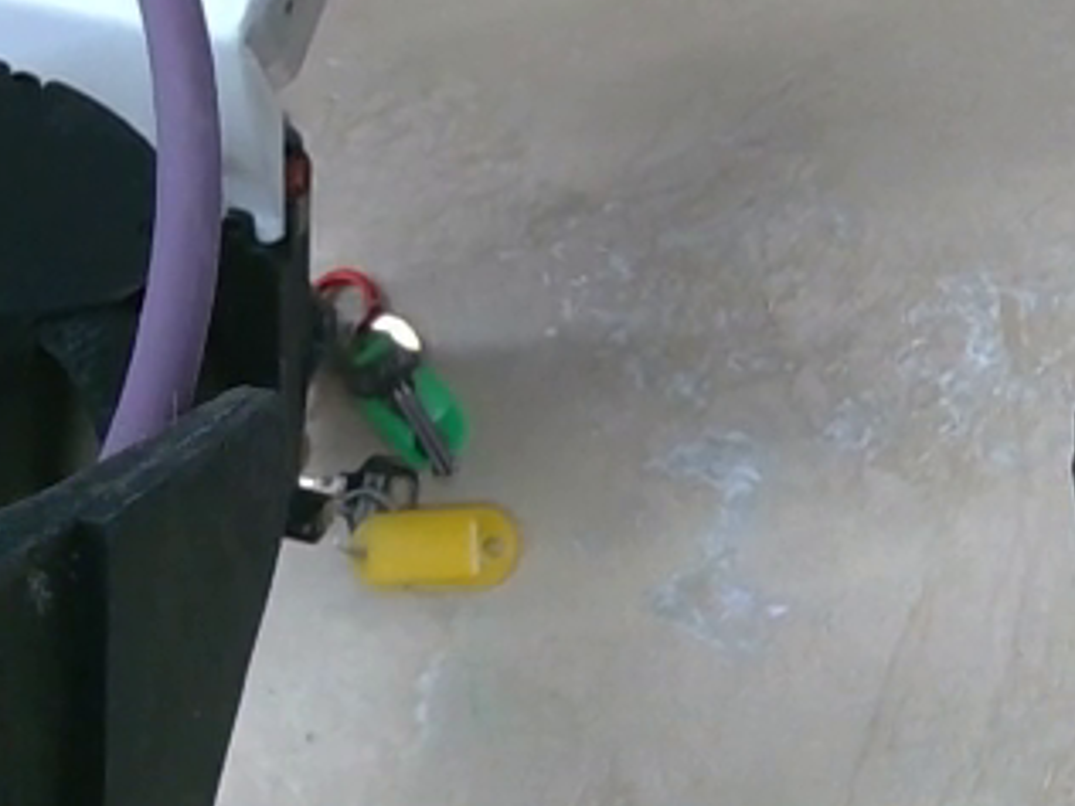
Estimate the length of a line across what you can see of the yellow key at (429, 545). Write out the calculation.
Actual size ≈ 4.7 cm
Endpoints: (355, 545), (518, 545)
Size in pixels = 518 - 355 = 163 px
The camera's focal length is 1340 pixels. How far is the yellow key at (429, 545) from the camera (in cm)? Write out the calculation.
Distance from the camera = focal length * actual size / size in pixels = 1340 * 4.7 / 163 = 38.6 cm
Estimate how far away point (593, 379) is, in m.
0.38
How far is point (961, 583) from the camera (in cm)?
34.7
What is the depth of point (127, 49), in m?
0.24
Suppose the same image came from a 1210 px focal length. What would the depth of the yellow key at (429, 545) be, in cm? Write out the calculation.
Distance from the camera = focal length * actual size / size in pixels = 1210 * 4.7 / 163 = 34.9 cm
